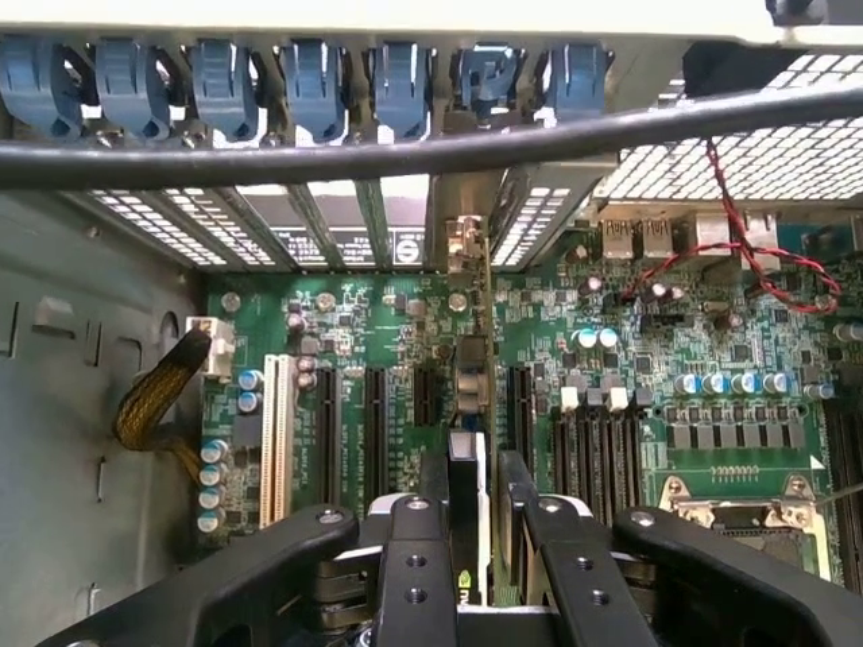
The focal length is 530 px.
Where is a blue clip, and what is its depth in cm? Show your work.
Position in the image: (316, 104)
Edges: (286, 94), (339, 88)
Span in pixels = √((339 - 286)² + (94 - 88)²) = 53 px
Real span ≈ 1.2 cm
Distance from the camera = focal length · real span / span in pixels = 530 · 1.2 / 53 = 12.0 cm
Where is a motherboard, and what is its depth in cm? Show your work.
Position in the image: (678, 398)
Edges: (208, 379), (828, 412)
Span in pixels = √((828 - 208)² + (412 - 379)²) = 621 px
Real span ≈ 27.4 cm
Distance from the camera = focal length · real span / span in pixels = 530 · 27.4 / 621 = 23.4 cm
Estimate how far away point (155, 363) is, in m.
0.205
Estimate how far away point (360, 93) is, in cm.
12.8
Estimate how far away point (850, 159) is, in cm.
17.4
